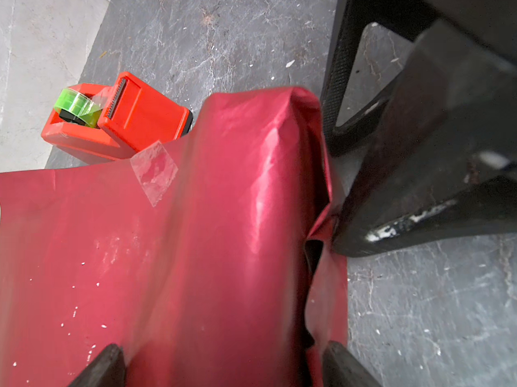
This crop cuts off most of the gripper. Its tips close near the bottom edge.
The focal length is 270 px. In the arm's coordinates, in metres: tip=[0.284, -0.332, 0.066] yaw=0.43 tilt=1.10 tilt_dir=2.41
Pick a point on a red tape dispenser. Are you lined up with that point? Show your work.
Red tape dispenser: pixel (106, 122)
Going straight down, the gripper lands at: (222, 366)
Error right in the image ≈ -0.092 m
Error up in the image ≈ 0.147 m
Image right, in the arm's axes = (cos(yaw), sin(yaw)) = (cos(0.43), sin(0.43)) = (0.909, 0.417)
Image up, in the arm's axes = (-sin(yaw), cos(yaw)) = (-0.417, 0.909)
Move = error right × image right + error up × image up = -0.092 × (0.909, 0.417) + 0.147 × (-0.417, 0.909) = (-0.145, 0.095) m
Goal = tip + move = (0.284, -0.332) + (-0.145, 0.095) = (0.139, -0.237) m
Distance to move = √((-0.145)² + 0.095²) = 0.173 m
Lined up (within 0.02 m)? 0.173 ≥ 0.02, so no
